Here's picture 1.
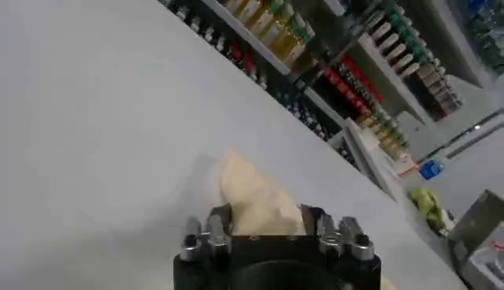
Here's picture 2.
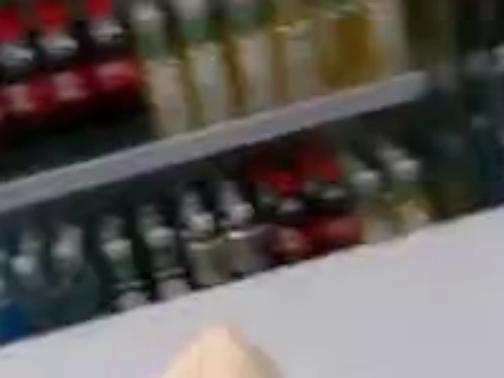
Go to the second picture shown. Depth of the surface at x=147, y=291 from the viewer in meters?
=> 1.39m
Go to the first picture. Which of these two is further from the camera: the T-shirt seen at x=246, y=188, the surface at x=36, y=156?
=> the T-shirt seen at x=246, y=188
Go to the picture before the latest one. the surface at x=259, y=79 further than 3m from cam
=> no
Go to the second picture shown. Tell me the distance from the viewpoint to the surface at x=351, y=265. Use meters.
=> 0.59m
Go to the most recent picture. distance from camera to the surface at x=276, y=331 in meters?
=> 0.52m
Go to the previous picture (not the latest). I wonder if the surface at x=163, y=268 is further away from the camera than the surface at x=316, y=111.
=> no
